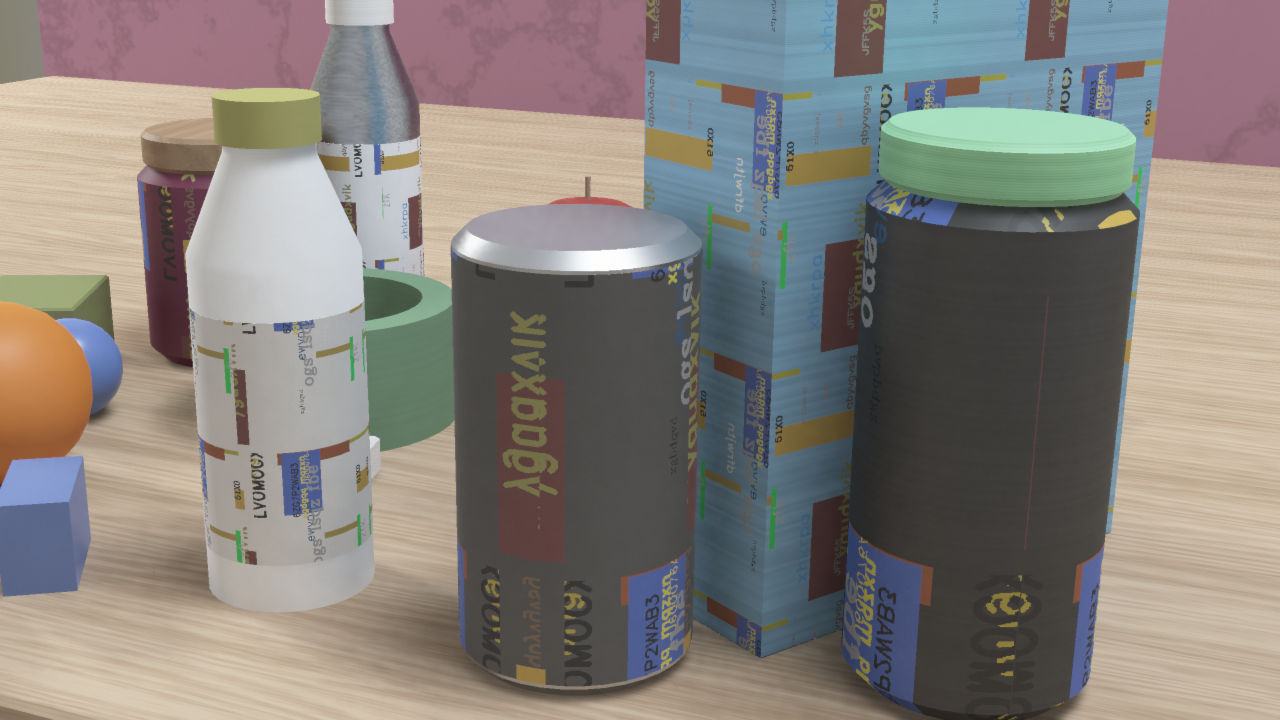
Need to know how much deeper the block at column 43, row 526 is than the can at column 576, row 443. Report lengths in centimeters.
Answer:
About 7.5 cm.
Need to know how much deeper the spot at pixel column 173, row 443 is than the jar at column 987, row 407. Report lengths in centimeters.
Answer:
About 22.4 cm.
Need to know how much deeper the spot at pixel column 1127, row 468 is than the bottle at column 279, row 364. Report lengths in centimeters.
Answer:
About 14.6 cm.
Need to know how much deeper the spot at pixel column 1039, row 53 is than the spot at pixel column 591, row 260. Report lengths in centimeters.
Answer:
About 6.5 cm.
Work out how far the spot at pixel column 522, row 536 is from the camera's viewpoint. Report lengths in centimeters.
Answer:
About 41.1 cm.
